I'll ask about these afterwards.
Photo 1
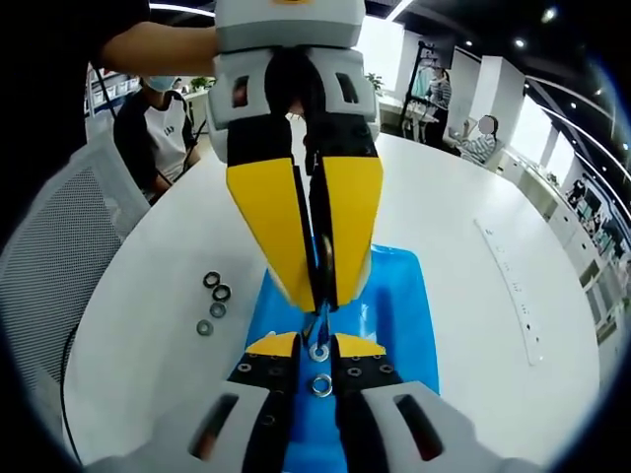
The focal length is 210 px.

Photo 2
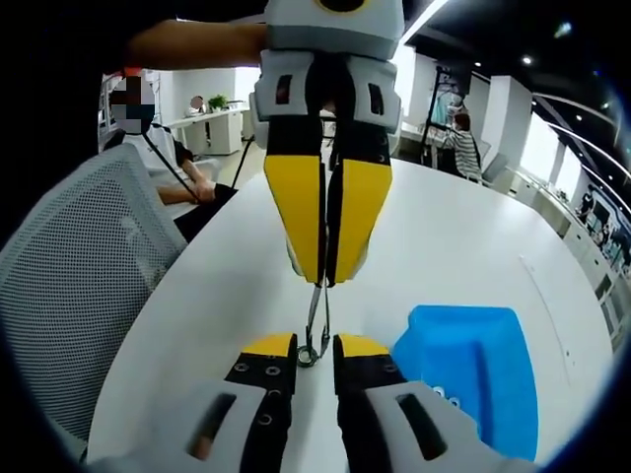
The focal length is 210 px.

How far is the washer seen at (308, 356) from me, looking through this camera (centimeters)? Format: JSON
{"result_cm": 14.6}
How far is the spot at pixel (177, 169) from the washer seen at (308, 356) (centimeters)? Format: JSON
{"result_cm": 87.2}
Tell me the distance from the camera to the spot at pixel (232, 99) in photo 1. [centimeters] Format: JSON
{"result_cm": 6.6}
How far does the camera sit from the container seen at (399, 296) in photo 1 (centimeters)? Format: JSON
{"result_cm": 17.4}
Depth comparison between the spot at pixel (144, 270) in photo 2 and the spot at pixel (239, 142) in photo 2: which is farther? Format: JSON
{"result": "spot at pixel (239, 142) in photo 2"}
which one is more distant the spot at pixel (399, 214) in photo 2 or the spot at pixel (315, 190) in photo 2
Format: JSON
{"result": "spot at pixel (399, 214) in photo 2"}
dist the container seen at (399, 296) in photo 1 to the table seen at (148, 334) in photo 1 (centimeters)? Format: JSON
{"result_cm": 24.1}
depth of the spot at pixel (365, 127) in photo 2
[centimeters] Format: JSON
{"result_cm": 8.1}
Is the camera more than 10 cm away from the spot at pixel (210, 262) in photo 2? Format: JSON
{"result": true}
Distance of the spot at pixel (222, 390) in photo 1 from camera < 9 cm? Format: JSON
{"result": true}
